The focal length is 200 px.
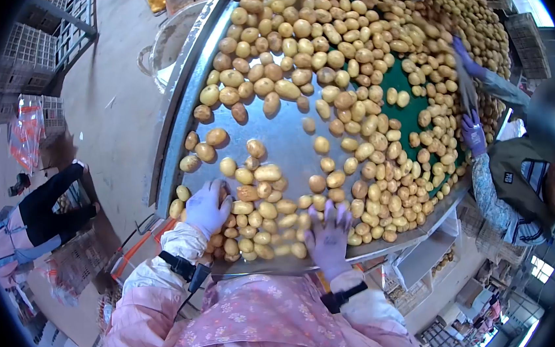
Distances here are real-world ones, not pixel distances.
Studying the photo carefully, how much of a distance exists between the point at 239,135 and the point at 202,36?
0.263m

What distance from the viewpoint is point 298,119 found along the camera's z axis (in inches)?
18.36

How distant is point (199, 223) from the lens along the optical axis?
0.404m

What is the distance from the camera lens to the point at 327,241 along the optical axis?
458mm

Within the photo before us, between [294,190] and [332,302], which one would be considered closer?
[332,302]

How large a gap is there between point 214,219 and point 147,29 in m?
1.361

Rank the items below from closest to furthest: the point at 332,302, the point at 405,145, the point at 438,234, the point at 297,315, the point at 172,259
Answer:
the point at 297,315 → the point at 172,259 → the point at 332,302 → the point at 405,145 → the point at 438,234

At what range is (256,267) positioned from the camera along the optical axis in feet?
1.610

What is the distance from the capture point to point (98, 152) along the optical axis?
101.4cm

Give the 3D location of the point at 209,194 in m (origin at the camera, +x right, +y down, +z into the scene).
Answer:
(-0.153, 0.047, 0.434)

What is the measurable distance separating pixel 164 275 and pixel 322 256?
0.350 meters

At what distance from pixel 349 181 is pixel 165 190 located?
1.570 feet

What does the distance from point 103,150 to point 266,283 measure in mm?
1432

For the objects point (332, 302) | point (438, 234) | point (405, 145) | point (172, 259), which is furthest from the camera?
point (438, 234)

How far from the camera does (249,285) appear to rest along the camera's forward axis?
370mm

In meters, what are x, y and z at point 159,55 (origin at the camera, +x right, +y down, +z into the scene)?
(-0.388, -0.383, 0.492)

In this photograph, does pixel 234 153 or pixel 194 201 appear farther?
pixel 234 153

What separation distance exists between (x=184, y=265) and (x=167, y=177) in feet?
0.711

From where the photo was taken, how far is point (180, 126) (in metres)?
0.416

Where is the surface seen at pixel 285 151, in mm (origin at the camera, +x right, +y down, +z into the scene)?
(19, -54, 489)

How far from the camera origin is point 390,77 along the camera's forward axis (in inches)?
18.57

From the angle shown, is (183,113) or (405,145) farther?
(405,145)

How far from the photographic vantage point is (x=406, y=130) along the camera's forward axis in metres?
0.481
